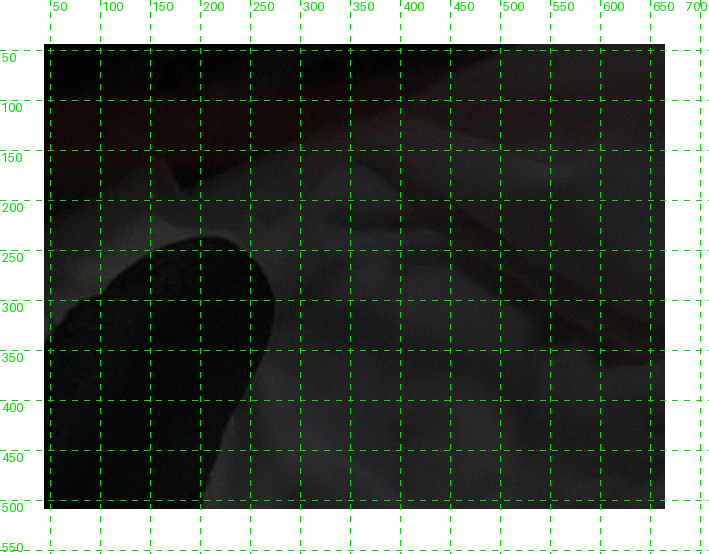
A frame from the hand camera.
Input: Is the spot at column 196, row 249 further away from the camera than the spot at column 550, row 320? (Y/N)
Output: N
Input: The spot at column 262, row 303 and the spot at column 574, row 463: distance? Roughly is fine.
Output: Approximately 146 mm.
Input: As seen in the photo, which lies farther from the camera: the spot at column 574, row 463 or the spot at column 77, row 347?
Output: I think the spot at column 574, row 463.
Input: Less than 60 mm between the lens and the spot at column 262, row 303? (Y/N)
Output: N
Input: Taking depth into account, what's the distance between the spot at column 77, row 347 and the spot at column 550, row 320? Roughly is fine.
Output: My estimate is 158 mm.
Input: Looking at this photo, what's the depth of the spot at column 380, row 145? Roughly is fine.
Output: Roughly 201 mm from the viewpoint.
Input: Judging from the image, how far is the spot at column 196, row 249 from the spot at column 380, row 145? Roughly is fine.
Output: My estimate is 109 mm.
